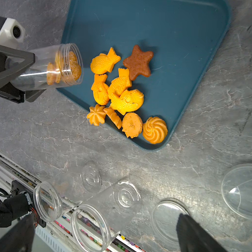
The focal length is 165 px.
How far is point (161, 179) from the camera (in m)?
0.28
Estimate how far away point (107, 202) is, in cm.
34.2
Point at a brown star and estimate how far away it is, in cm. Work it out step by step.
Location: (138, 61)
Edge pixels: (123, 61), (149, 65)
Size in pixels = √((149 − 123)² + (65 − 61)²) = 26 px
True size ≈ 4.4 cm
Distance = focal length × true size ÷ size in pixels = 165 × 4.4 ÷ 26 = 27.9 cm
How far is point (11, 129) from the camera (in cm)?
57.5
